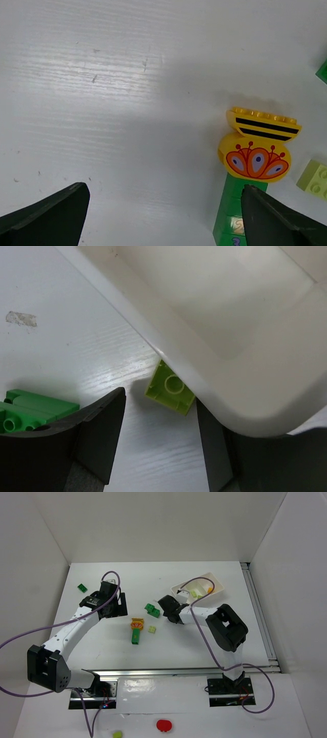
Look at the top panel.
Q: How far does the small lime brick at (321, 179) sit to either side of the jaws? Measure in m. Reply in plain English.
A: To line the gripper up with the small lime brick at (321, 179), it needs to move 0.154m right.
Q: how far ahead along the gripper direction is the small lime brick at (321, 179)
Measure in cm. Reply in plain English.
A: In the gripper's forward direction, the gap from the tips to the small lime brick at (321, 179) measures 7.9cm.
